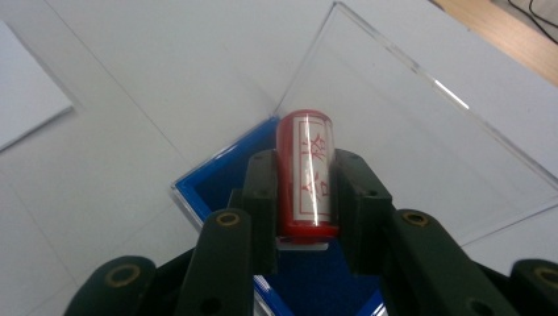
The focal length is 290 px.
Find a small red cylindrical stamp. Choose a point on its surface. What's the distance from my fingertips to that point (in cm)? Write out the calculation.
Where the fingertips would meet: pixel (301, 174), depth ≈ 11.2 cm
Small red cylindrical stamp: pixel (304, 136), depth ≈ 9.9 cm
Forward = object depth − fingertip depth = 9.9 − 11.2 = -1.3 cm
Right of the fingertips ≈ 0.0 cm
Down from the fingertips ≈ -1.4 cm
Straight-line distance = √(forward² + right² + down²) = √((-1.3)² + 0.0² + (-1.4)²) = 1.9 cm
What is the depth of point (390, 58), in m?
0.165
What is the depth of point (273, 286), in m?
0.159
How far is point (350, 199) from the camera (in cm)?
8.0
